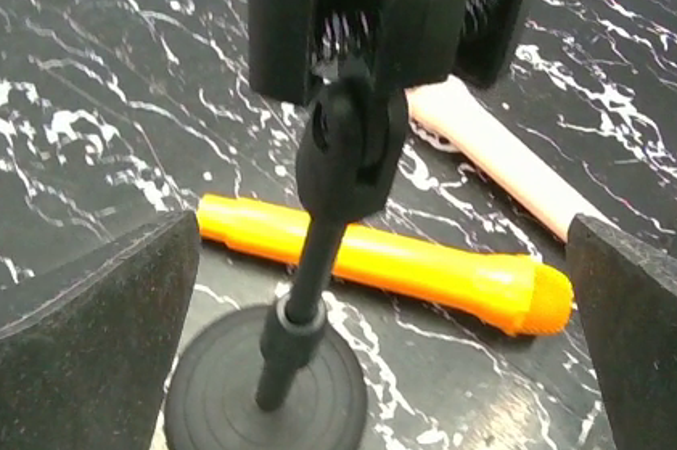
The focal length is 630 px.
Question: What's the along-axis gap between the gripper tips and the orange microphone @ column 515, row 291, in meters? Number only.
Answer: 0.095

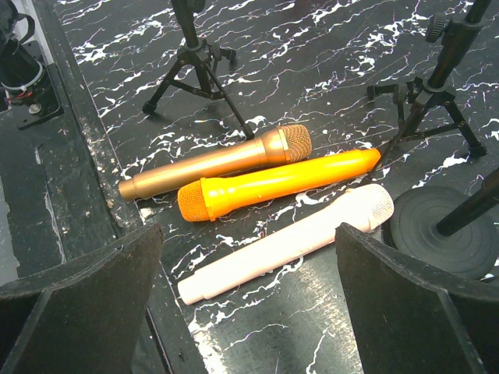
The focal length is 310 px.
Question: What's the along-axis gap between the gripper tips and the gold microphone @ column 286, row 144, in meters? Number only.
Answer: 0.184

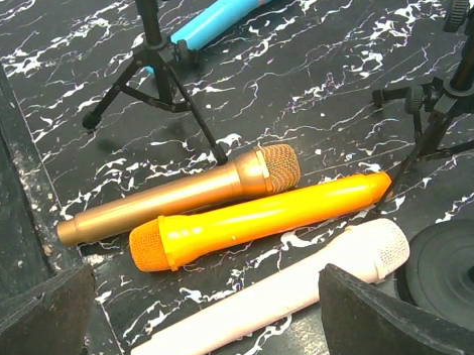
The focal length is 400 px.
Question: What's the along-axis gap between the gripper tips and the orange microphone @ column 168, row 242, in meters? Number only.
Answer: 0.118

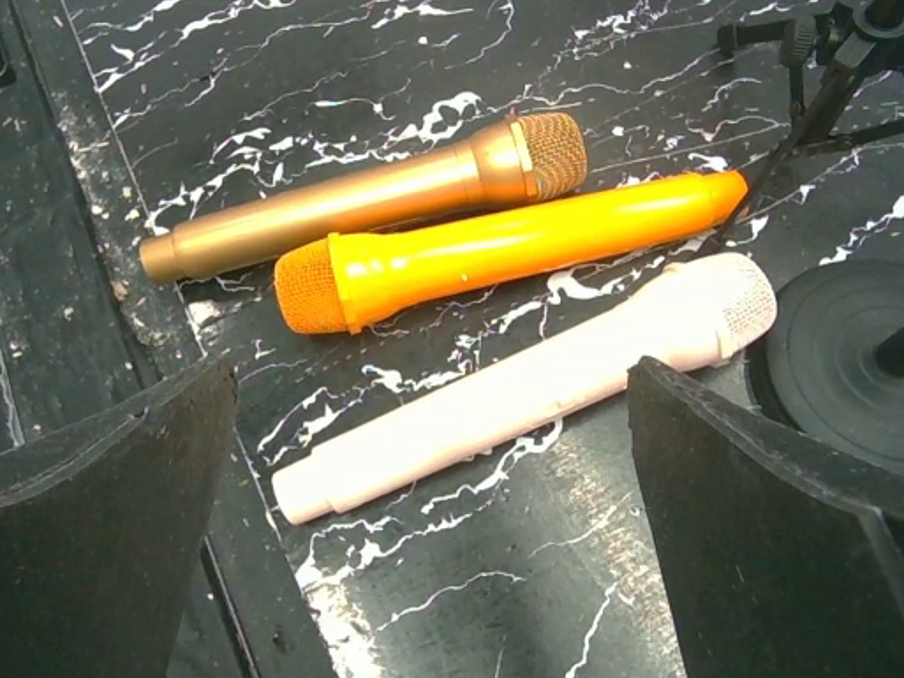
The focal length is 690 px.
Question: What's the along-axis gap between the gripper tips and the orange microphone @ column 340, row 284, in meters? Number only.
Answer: 0.122

